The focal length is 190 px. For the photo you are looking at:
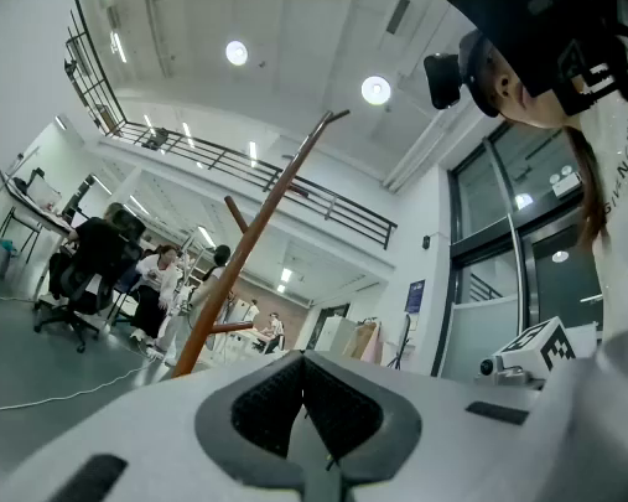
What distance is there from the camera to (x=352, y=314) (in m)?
3.841

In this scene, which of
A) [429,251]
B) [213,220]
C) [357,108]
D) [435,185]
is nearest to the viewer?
[429,251]

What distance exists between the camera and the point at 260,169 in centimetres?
375.7

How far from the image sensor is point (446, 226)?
8.231 feet

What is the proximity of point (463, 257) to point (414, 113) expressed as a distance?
2.957 m

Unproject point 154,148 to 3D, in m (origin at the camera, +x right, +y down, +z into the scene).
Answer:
(-4.117, -2.774, 3.595)

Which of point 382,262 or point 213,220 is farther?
point 213,220

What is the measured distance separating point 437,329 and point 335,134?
14.713ft

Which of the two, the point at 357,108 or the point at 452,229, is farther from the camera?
the point at 357,108

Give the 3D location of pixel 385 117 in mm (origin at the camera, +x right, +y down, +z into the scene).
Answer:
(1547, -2844, 3413)

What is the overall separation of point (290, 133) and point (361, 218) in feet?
10.066

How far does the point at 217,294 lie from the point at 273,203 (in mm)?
239

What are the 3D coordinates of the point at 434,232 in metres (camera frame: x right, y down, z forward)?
(1.758, -0.284, 2.503)

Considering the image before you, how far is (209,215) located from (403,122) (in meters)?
4.877

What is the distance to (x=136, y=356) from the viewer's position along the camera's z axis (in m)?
1.308

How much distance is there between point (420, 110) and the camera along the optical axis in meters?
2.884

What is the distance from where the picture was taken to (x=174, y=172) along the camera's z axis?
3135 mm

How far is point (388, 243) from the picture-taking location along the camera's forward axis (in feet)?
12.091

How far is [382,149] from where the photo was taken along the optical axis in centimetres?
400.2

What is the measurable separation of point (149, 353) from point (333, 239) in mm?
3118

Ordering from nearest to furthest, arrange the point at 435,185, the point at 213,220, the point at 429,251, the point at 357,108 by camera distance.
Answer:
1. the point at 429,251
2. the point at 435,185
3. the point at 357,108
4. the point at 213,220

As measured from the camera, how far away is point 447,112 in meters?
2.455

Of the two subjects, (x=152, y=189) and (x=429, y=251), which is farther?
(x=152, y=189)
